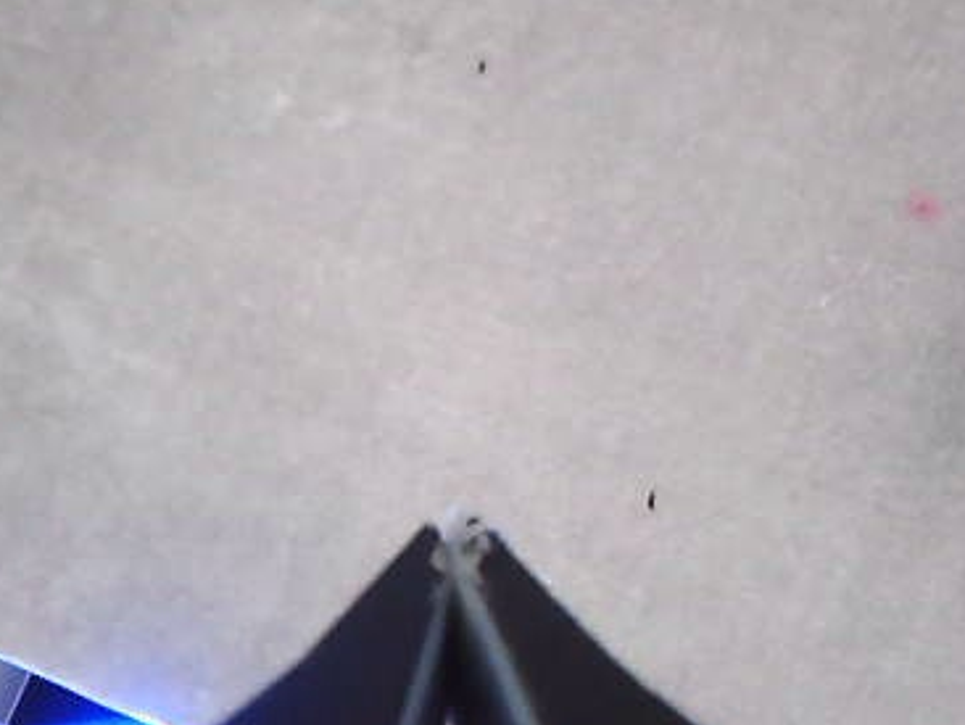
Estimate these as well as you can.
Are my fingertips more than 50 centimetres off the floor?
No.
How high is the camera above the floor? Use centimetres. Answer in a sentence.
It's 40.4 centimetres up.
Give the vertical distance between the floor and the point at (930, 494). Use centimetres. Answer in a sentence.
It's 0.0 centimetres up.
